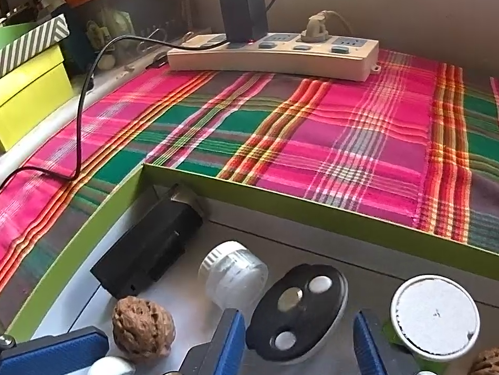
Prompt: I'd like to know the width of the black oval remote.
[1] 5 centimetres
[2] 2 centimetres
[3] 1 centimetre
Response: 1

Prompt: What's the straight distance from the white jar at 232,274 over to the black oval remote at 291,324?
[1] 3 centimetres
[2] 6 centimetres
[3] 12 centimetres
[4] 2 centimetres
Response: 1

Prompt: From this vantage point, how far off is the black oval remote?
[1] 18 centimetres
[2] 12 centimetres
Response: 2

Prompt: I want to know how far the white jar at 232,274 is from the camera.
[1] 42 centimetres
[2] 13 centimetres
[3] 28 centimetres
[4] 19 centimetres
Response: 2

